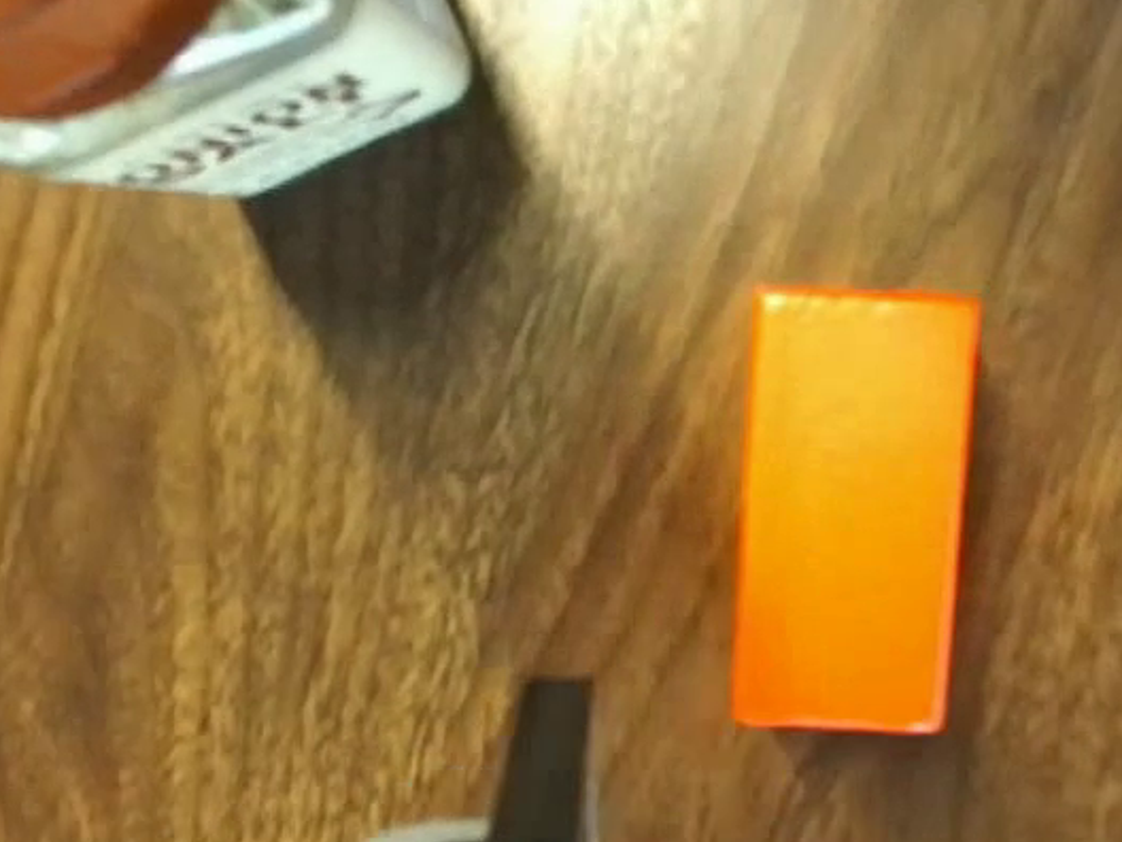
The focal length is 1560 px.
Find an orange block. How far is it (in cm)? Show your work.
Position in the image: (863, 356)
Edge pixels: (839, 727), (869, 294)
Apparent span = sqrt((869 - 839)**2 + (727 - 294)**2) = 434 px
Actual span ~ 6.0 cm
Distance from the camera = focal length * actual span / apparent span = 1560 * 6.0 / 434 = 21.6 cm
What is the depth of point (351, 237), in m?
0.233
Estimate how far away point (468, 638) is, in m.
0.247
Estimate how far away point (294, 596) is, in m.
0.247
